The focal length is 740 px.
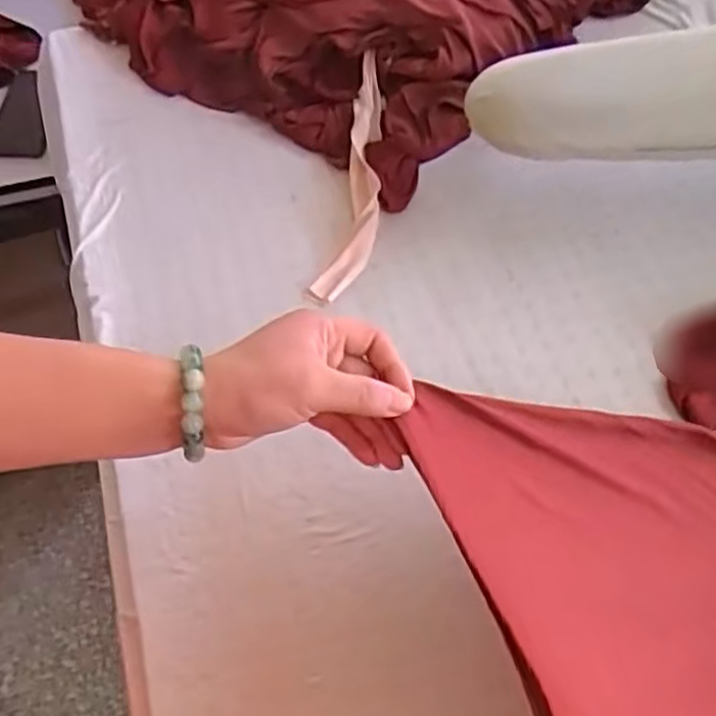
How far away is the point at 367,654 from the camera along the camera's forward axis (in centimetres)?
53.6

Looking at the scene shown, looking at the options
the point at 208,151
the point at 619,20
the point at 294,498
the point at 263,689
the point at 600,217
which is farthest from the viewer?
the point at 619,20

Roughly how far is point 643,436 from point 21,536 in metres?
1.35

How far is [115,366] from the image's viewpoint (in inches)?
16.41

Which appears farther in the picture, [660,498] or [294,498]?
[294,498]

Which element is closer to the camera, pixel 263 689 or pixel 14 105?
pixel 263 689

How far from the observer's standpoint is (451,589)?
1.807 ft

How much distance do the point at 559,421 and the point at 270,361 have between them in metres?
0.21

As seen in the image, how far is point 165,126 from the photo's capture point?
858 mm

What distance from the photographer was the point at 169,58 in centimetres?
87.0

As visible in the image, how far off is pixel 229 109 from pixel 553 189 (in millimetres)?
378

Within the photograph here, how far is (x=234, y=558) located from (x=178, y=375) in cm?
20.8

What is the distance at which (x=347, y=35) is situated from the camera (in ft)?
2.73

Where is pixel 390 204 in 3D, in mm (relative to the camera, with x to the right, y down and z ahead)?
(34, -159, 776)

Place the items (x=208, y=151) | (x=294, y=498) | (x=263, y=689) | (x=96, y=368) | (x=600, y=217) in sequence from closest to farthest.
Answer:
(x=96, y=368), (x=263, y=689), (x=294, y=498), (x=600, y=217), (x=208, y=151)

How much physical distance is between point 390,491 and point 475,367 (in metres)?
0.15

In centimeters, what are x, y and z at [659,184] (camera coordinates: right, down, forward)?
(31.3, -18.0, 77.4)

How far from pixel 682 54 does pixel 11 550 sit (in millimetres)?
1453

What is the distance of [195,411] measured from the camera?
419mm

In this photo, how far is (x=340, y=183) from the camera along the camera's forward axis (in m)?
0.79

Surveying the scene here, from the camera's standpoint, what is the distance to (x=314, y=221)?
0.77 meters

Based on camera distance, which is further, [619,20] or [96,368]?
[619,20]

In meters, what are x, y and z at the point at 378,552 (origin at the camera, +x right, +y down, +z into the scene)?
(0.016, 0.151, 0.576)
